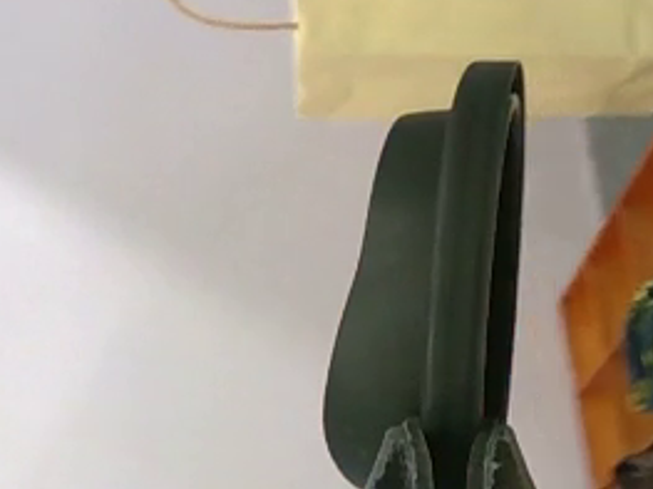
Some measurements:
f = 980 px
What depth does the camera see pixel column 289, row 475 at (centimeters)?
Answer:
Approx. 76.5 centimeters
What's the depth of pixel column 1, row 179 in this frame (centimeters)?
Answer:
Approx. 84.5 centimeters
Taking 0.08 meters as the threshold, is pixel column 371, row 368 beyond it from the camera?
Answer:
Yes
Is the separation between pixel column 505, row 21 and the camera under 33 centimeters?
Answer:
No
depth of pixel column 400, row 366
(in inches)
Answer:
Approx. 5.9 inches
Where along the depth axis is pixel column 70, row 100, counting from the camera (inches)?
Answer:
Approx. 34.6 inches
